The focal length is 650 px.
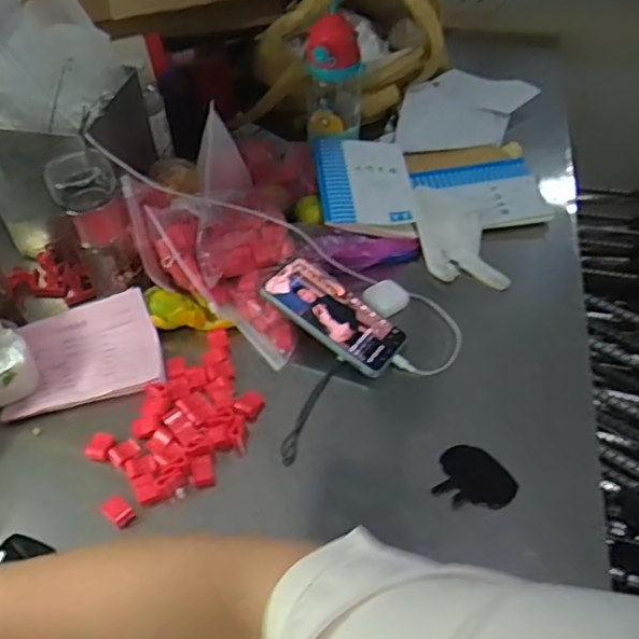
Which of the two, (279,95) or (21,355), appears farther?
(279,95)

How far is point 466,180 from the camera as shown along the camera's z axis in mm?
880

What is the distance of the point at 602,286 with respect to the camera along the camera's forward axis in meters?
1.346

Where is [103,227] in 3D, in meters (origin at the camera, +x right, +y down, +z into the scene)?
(-0.225, -0.096, 0.682)

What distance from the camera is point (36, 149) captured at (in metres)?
0.705

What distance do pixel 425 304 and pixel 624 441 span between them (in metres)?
0.355

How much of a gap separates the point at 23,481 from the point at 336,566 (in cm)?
41.5

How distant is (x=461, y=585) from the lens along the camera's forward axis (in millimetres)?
313

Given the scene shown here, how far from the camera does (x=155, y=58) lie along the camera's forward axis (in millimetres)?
874

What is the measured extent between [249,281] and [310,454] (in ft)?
1.708

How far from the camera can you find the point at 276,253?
0.752 metres

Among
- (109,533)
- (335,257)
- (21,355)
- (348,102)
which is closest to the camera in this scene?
(109,533)

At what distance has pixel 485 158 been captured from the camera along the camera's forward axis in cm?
92.0

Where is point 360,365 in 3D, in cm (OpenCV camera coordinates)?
(4.3, 4.9, 68.7)

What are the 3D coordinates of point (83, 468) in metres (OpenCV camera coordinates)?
(-0.232, 0.146, 0.636)

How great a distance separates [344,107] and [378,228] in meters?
0.194

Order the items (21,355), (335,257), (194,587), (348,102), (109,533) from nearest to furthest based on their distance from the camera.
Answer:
(194,587), (109,533), (21,355), (335,257), (348,102)

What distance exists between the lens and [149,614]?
0.372 m

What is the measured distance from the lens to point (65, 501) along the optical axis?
615 mm

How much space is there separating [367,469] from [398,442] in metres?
0.078

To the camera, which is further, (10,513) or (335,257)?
(335,257)

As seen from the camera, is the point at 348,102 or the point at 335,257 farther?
the point at 348,102

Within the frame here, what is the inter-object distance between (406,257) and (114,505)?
0.456 m
